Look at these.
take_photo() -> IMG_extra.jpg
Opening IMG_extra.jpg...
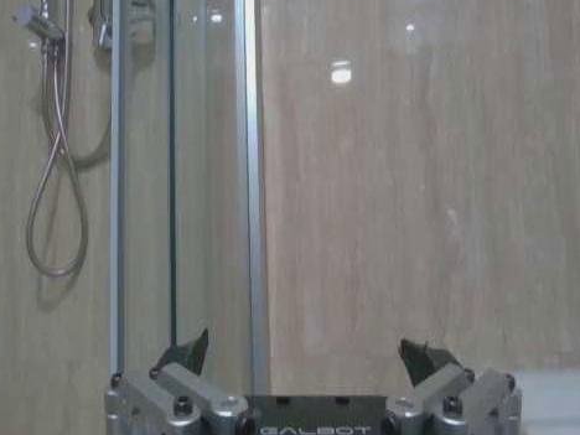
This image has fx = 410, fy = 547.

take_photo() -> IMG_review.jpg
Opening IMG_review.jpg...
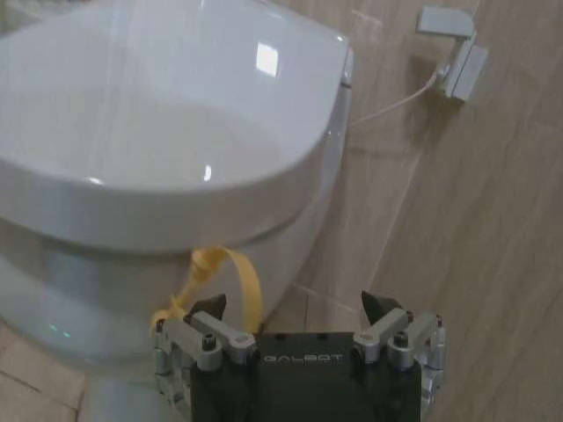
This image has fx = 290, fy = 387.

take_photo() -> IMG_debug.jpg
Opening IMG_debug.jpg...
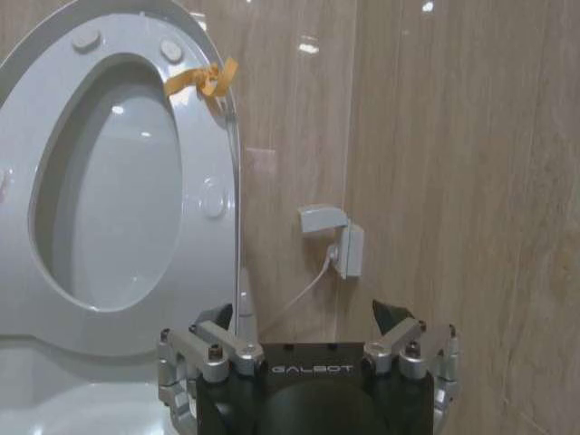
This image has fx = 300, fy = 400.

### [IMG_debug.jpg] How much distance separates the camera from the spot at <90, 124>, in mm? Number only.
467

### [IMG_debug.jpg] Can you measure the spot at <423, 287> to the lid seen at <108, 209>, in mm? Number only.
548

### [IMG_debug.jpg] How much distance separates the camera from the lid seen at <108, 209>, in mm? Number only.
470

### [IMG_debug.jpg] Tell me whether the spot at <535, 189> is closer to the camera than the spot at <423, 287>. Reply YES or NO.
YES

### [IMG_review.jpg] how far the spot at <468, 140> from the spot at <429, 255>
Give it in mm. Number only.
224

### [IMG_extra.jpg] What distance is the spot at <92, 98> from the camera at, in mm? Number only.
951

